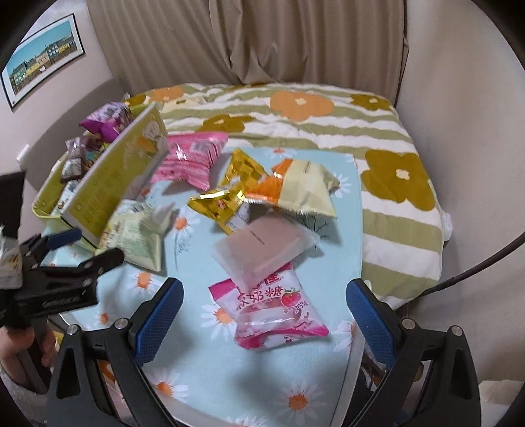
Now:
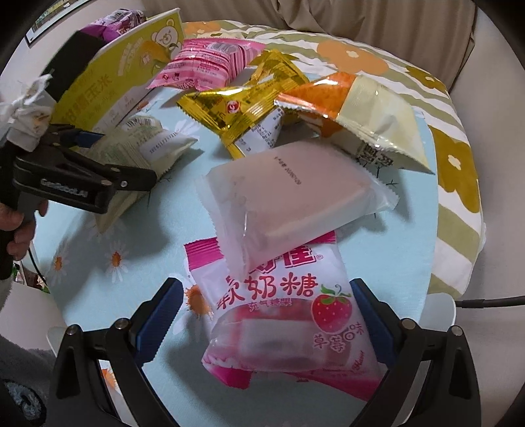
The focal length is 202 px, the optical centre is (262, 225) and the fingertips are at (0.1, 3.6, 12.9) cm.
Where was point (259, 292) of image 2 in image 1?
[255, 299]
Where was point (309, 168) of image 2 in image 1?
[268, 233]
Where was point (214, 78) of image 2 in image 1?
[200, 175]
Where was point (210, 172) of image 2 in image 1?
[216, 243]
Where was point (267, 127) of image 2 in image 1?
[242, 213]
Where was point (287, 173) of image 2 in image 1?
[257, 239]
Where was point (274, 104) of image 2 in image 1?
[244, 200]
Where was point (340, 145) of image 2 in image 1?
[285, 212]
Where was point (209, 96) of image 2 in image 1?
[206, 198]
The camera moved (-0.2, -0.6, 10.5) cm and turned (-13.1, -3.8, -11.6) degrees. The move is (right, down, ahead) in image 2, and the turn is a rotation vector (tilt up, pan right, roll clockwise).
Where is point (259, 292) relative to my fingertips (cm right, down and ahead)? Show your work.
In image 1: (255, 299)
Lens distortion: too large to triangulate
Depth by eye ≈ 9.0 cm
Right of the camera = (x - centre x) × depth / focal length = (259 - 262) × 9.0 / 202 = -0.1 cm
Down from the camera = (y - centre y) × depth / focal length = (292 - 225) × 9.0 / 202 = 3.0 cm
Offset = (right, down, depth) - fingertips = (-0.1, 3.0, 9.0) - (0.1, 3.6, 12.9) = (-0.2, -0.6, -3.9) cm
Between the fingers? maybe
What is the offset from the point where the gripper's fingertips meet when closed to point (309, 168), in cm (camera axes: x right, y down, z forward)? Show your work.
In image 1: (268, 233)
Lens distortion: small
With the camera's turn undone = (268, 233) rotated by (13.1, 3.8, 11.6) degrees = (285, 189)
Disparity in x = 285 - 309 = -24 px
Pixels from centre = 285 - 262 = 23 px
Depth = (focal length × move right - pixels from centre × move ahead) / disparity = (202 × (-0.2) - 23 × 10.5) / (-24) = (-40.4 - 241.5) / (-24) = -281.9 / (-24) = 11.7 cm
Right of the camera ≈ 2.9 cm
Down from the camera ≈ -3.4 cm
Offset = (right, down, depth) - fingertips = (2.9, -3.4, 11.7) - (0.1, 3.6, 12.9) = (2.8, -7.0, -1.2) cm
Between the fingers? no
